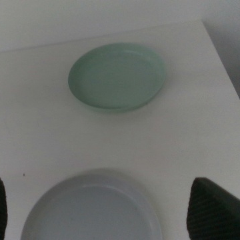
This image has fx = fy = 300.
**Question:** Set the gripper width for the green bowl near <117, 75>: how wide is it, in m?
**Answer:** Approx. 0.185 m.

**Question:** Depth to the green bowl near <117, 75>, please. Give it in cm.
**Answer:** Approx. 59.4 cm.

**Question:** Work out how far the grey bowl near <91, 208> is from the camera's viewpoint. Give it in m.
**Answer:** Approx. 0.419 m.

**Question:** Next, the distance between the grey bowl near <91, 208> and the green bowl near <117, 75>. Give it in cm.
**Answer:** Approx. 28.1 cm.

